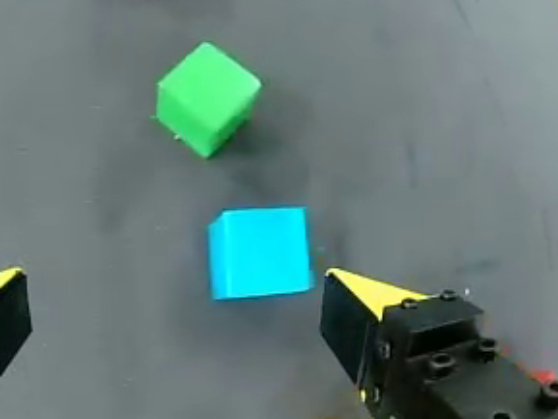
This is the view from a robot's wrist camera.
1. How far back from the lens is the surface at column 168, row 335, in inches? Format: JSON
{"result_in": 6.0}
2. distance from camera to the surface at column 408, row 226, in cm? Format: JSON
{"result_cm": 19.7}
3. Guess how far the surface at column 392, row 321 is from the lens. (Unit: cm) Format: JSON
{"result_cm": 7.8}
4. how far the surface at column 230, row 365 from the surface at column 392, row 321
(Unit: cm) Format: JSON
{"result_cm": 9.6}
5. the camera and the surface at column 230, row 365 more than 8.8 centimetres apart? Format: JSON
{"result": true}
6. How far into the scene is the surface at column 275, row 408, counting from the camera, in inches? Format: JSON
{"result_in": 6.2}
